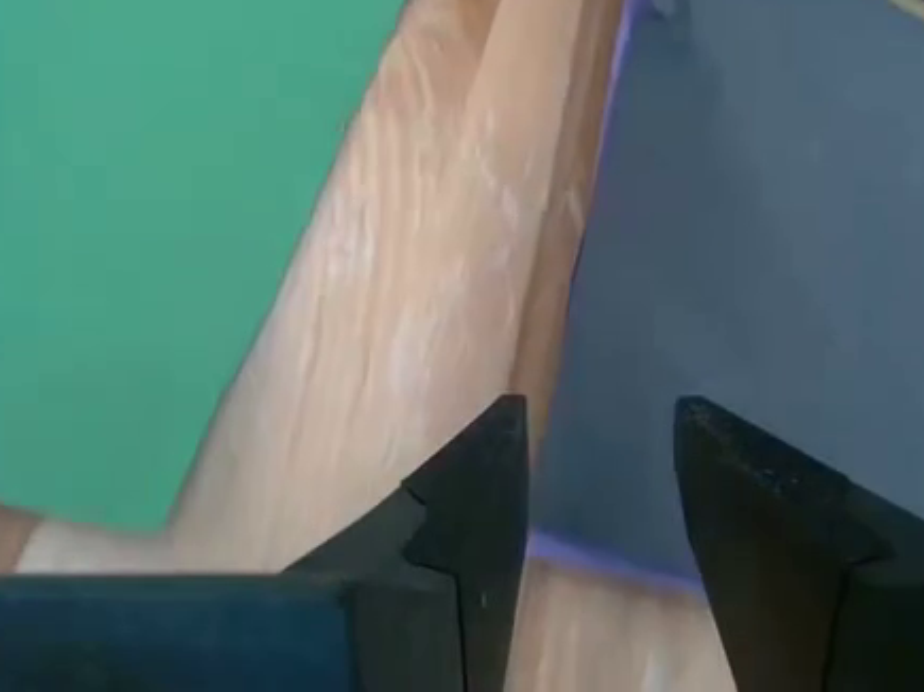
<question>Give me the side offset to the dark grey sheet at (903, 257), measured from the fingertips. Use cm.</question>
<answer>Approximately 9 cm right.</answer>
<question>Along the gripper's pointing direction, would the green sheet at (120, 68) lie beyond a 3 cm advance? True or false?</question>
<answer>True</answer>
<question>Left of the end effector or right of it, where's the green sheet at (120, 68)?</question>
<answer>Easy: left.</answer>
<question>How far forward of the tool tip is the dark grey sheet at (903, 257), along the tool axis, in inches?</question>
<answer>Estimated 4 in.</answer>
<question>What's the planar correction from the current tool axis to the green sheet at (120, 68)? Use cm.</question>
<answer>It's 10 cm left and 5 cm up.</answer>
